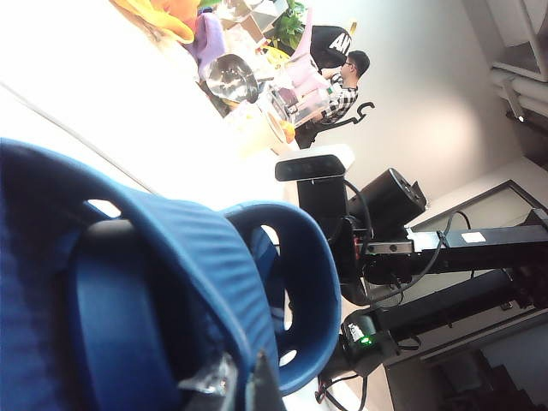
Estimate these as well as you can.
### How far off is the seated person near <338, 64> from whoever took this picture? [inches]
72.9 inches

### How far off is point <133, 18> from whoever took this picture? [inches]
27.9 inches

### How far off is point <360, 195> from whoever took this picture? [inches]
16.8 inches

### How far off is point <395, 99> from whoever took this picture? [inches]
162.4 inches

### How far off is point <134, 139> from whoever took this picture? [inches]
20.1 inches

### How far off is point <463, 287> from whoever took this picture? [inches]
22.2 inches

